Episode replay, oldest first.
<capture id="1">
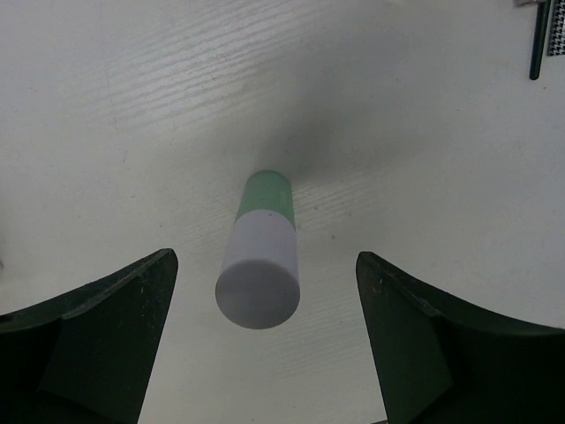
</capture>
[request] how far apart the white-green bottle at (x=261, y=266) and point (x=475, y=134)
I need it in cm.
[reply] 17.2
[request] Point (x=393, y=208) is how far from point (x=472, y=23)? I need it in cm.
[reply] 11.3
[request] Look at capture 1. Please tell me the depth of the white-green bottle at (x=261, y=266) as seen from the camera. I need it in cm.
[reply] 11.7
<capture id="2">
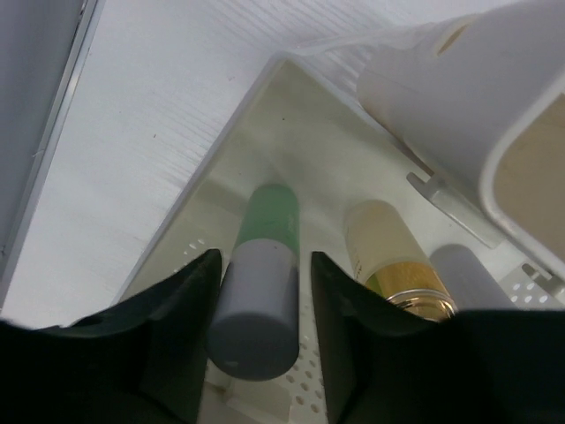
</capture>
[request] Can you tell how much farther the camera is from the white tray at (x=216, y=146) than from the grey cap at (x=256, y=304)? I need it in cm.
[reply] 9.5
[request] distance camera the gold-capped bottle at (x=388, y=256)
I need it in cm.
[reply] 15.6
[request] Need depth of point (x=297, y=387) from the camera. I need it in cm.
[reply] 16.9
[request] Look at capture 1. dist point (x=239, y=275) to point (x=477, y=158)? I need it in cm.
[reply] 17.9
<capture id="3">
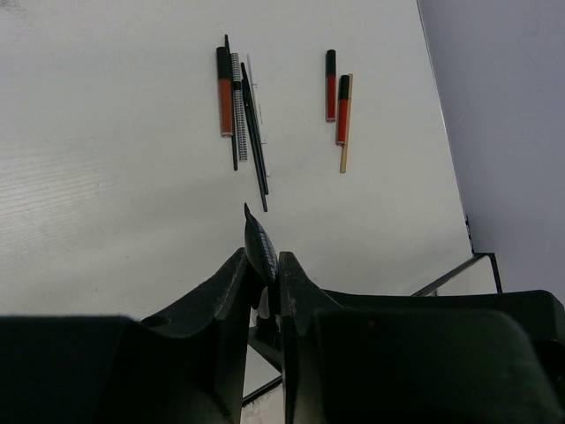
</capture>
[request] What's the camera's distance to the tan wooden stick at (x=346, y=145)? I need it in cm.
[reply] 49.2
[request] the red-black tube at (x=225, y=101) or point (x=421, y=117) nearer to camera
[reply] red-black tube at (x=225, y=101)
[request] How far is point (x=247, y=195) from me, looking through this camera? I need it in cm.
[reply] 40.7
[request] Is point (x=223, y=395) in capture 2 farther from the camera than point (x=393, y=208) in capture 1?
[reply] No.
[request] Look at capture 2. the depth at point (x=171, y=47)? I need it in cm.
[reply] 18.0
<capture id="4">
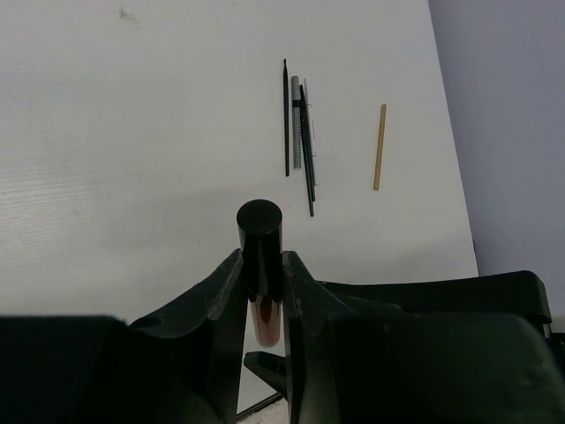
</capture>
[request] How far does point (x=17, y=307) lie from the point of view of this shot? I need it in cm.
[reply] 27.6
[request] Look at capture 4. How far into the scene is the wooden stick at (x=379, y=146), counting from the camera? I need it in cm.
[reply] 56.0
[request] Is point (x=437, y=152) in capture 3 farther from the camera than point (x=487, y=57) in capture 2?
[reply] Yes.
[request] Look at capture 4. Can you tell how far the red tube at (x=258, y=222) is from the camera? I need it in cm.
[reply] 10.6
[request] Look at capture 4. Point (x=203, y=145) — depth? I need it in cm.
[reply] 38.4
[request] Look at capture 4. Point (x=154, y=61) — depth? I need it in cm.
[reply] 36.1
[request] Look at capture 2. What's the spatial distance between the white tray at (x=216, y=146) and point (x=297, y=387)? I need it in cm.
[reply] 13.6
